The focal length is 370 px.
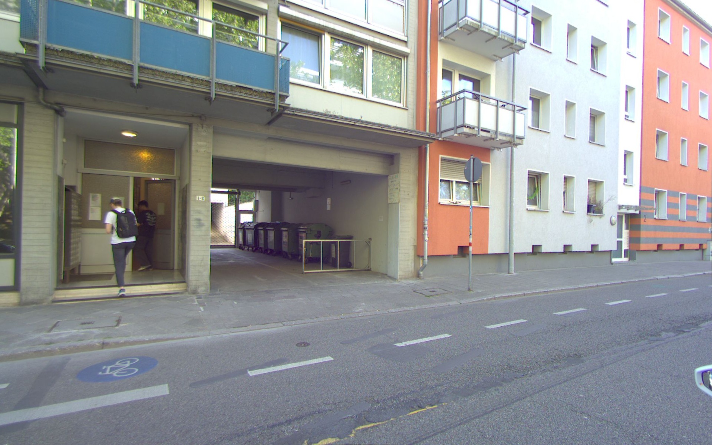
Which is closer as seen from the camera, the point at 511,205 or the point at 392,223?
the point at 392,223

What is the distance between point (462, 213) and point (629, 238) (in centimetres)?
1118

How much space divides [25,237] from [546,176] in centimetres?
1441

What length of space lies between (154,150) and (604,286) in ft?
40.8

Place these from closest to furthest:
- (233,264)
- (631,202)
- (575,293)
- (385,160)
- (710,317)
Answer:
(710,317) → (575,293) → (385,160) → (233,264) → (631,202)

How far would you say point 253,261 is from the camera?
41.4ft

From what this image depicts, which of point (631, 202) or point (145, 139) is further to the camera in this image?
point (631, 202)

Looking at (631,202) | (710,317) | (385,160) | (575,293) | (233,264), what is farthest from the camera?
(631,202)

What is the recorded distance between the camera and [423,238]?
10.2 m

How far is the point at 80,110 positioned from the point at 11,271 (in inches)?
115

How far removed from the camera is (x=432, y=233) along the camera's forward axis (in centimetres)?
1049

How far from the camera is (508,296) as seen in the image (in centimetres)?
838

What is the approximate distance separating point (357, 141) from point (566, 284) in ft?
22.1

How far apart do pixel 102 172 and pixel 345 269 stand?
21.8 ft

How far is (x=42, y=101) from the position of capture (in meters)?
6.15

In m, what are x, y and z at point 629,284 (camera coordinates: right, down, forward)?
(7.78, 1.63, 10.47)

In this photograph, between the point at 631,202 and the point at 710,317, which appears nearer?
the point at 710,317

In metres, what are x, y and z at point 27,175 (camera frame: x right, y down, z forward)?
(-5.57, -0.79, 6.14)

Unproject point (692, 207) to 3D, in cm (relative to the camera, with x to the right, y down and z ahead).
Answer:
(1909, -97, 2088)

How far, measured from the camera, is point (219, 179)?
13.4 metres

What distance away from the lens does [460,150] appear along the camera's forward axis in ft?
36.1

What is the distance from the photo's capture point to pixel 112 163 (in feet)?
28.8

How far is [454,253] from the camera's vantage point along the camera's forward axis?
11322 millimetres
